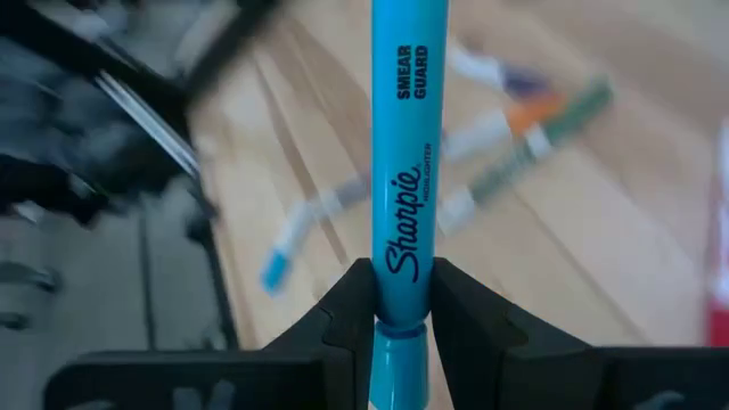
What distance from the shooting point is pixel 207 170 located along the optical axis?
1.552ft

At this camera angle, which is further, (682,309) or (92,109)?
(92,109)

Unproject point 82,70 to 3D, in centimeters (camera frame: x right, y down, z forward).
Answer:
(-34.5, -16.6, 44.6)

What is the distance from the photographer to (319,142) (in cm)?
37.0

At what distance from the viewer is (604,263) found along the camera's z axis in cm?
20.7

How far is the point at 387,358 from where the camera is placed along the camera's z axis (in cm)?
10.0

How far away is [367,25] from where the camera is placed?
1.255 ft

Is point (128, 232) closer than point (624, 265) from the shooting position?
No

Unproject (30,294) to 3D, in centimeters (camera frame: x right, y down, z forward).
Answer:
(-270.6, 71.1, 295.7)

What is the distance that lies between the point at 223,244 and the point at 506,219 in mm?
301

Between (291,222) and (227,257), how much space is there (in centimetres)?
9.6

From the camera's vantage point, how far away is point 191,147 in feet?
1.675

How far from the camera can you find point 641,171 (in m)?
0.210

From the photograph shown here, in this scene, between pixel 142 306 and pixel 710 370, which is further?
pixel 142 306

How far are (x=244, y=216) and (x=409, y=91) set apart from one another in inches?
13.74

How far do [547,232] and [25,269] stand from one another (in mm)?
3904

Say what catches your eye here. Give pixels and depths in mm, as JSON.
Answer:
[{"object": "light-blue capped marker", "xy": [401, 171], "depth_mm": 89}]

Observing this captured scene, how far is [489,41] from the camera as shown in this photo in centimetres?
29.4
